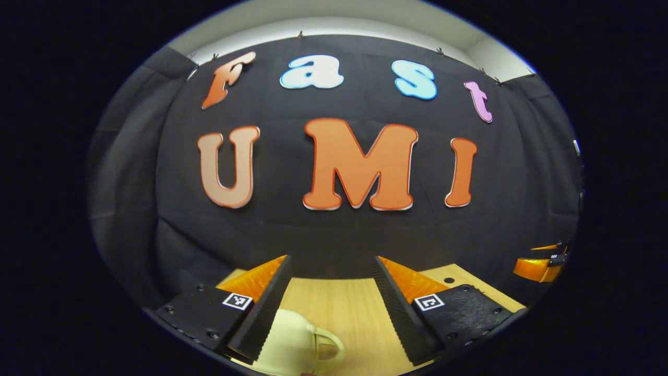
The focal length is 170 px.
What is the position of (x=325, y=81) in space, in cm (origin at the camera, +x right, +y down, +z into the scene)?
(-2.0, -30.9, 33.2)

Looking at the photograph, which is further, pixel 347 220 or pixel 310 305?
pixel 347 220

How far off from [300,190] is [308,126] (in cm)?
18.1

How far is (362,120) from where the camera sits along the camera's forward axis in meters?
0.34

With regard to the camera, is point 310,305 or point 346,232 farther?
point 346,232

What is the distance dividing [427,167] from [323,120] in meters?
0.26

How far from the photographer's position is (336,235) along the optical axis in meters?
0.42

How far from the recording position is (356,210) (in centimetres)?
39.0

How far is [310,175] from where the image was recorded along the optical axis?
40.0cm

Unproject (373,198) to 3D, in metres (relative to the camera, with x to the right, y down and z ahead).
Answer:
(0.091, 0.020, 0.365)

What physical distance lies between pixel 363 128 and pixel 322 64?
24.4 cm

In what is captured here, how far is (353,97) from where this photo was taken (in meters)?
0.33

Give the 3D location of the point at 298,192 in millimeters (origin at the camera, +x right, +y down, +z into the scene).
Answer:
(-88, 5, 417)

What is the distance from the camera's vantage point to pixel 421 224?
34.6 centimetres

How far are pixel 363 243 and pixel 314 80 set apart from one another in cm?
49.2

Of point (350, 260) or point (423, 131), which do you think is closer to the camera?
point (423, 131)

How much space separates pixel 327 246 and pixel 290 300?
197 mm

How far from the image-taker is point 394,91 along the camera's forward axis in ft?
0.99

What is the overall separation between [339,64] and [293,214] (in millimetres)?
478

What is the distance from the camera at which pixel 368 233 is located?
394mm

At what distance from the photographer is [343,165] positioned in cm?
36.7
